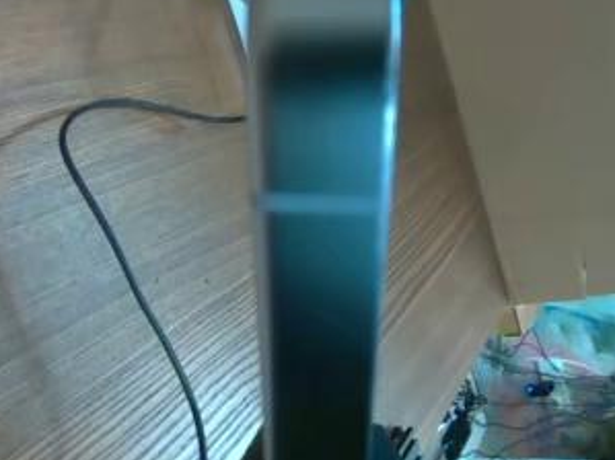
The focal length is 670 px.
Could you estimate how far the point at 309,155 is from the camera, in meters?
0.047 m.

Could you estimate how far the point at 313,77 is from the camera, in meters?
0.045 m.

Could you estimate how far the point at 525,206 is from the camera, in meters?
0.912 m.

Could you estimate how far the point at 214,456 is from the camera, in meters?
0.460 m.

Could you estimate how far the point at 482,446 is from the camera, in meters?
2.611 m.

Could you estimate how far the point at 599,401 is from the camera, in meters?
2.417 m.

